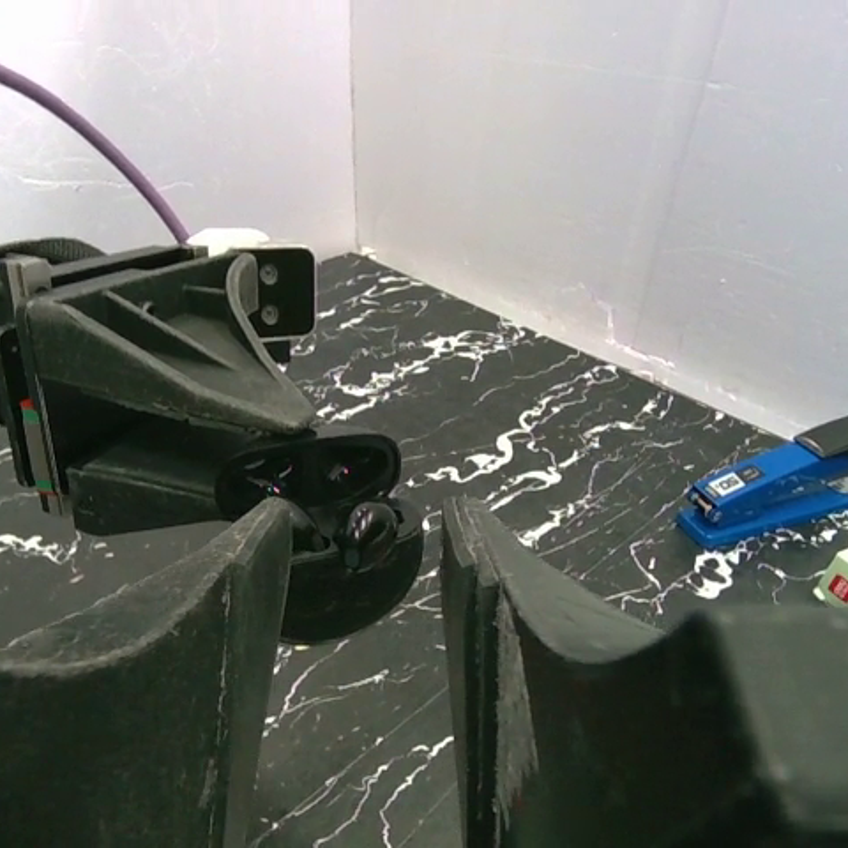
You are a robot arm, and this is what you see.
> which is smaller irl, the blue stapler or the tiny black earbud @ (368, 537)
the tiny black earbud
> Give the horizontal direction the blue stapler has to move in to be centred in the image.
left
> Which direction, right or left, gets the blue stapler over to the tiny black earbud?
left
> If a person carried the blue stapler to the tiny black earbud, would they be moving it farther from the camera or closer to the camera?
closer
